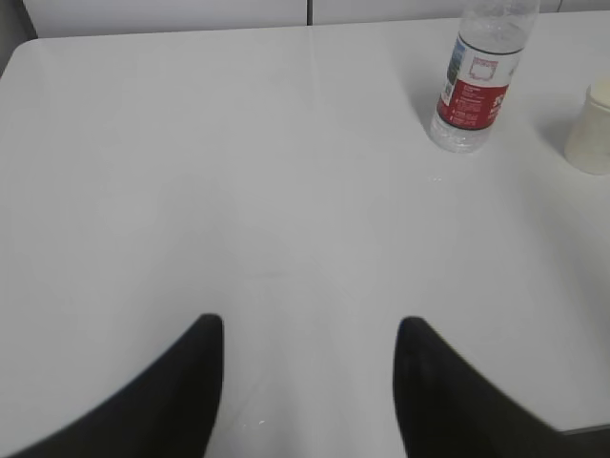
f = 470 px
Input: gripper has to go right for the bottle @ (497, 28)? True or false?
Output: true
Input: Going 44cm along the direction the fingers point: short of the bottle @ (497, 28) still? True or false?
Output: false
